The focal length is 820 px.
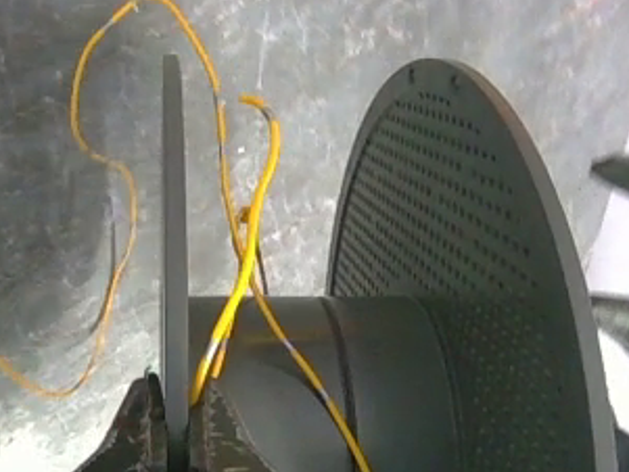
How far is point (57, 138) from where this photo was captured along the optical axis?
0.276 meters

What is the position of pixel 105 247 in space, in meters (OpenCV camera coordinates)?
(-0.081, 0.004, 0.309)

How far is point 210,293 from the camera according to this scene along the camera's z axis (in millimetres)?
370

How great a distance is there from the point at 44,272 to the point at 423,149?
153mm

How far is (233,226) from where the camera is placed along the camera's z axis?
1.174 ft

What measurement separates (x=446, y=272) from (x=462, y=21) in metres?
0.334

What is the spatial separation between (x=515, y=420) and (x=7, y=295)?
190 mm

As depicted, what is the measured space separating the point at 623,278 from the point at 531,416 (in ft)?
2.603

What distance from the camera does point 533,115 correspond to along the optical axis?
618mm

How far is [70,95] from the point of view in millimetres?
275

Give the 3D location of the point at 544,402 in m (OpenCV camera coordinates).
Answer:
(0.038, 0.028, 0.143)

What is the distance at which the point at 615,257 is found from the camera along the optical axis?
0.890 metres

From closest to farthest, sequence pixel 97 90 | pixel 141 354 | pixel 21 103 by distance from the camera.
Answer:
pixel 21 103
pixel 97 90
pixel 141 354

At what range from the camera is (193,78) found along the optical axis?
0.323 m

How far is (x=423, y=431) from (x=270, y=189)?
22.2 cm

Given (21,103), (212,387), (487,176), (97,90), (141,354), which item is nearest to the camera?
(212,387)

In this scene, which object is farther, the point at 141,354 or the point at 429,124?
the point at 141,354

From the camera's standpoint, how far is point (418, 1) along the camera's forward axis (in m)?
0.442

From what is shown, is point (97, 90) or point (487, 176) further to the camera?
point (97, 90)

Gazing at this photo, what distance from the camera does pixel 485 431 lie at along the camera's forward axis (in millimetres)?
163

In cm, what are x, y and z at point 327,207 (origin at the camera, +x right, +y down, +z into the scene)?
(0.5, -1.4, 43.0)

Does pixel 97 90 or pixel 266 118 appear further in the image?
pixel 266 118

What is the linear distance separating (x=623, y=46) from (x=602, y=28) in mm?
62
